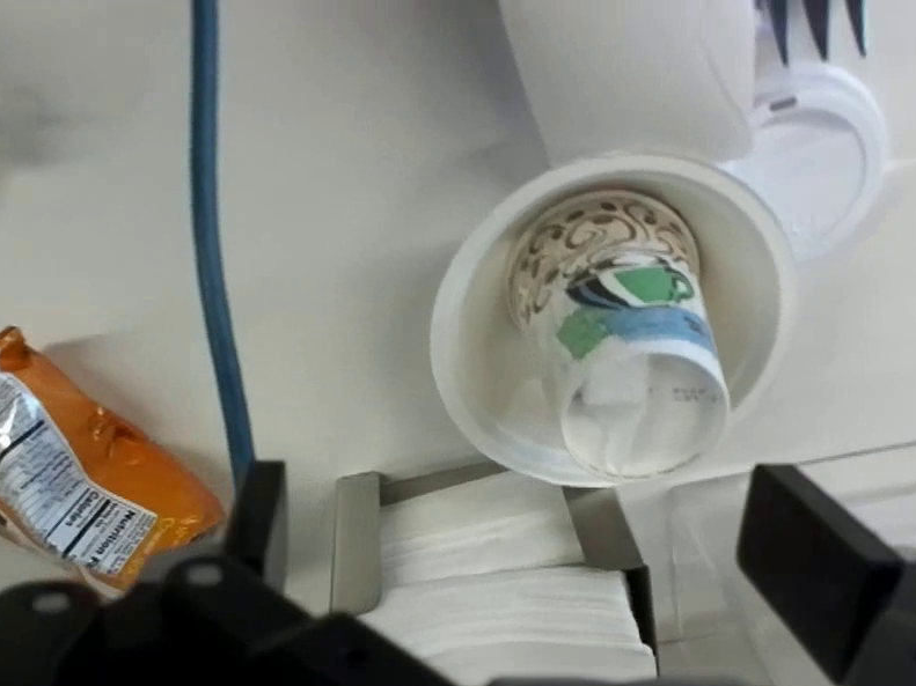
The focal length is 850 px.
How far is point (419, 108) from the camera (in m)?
0.37
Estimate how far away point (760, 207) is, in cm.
33.4
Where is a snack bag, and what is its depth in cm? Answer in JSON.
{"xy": [26, 455], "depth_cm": 39.0}
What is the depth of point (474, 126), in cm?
37.5
